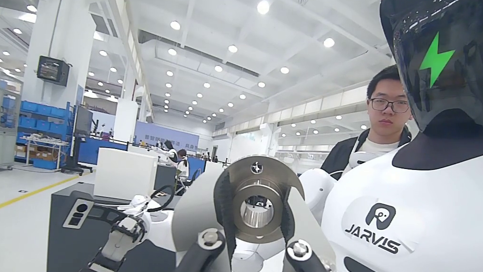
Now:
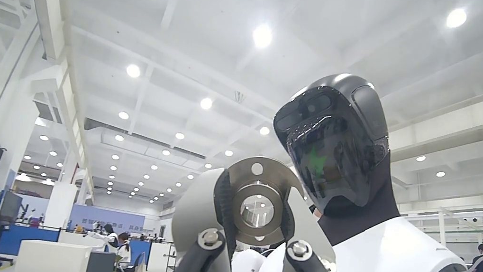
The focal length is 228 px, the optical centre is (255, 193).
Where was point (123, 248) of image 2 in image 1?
[182, 163]
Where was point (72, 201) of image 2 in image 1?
[134, 117]
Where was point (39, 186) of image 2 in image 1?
[105, 102]
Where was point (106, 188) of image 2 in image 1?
[163, 106]
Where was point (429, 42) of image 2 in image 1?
out of view
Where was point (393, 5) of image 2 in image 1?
out of view
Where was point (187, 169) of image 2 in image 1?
[240, 88]
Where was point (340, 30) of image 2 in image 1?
out of view
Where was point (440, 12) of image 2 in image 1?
out of view
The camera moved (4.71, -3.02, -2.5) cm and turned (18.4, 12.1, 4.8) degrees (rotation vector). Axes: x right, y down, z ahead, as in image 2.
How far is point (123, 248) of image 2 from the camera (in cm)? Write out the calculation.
Match in image 1: (182, 163)
Lens distortion: small
With the camera's turn undone = (182, 163) rotated by (-18.4, -12.1, -4.8) degrees = (123, 247)
Disparity in y = 247 - 248 = -1 px, too small to triangulate
Depth ~ 447.1 cm
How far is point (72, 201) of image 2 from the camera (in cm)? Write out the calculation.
Match in image 1: (134, 117)
Lens distortion: too large to triangulate
Depth ~ 644.4 cm
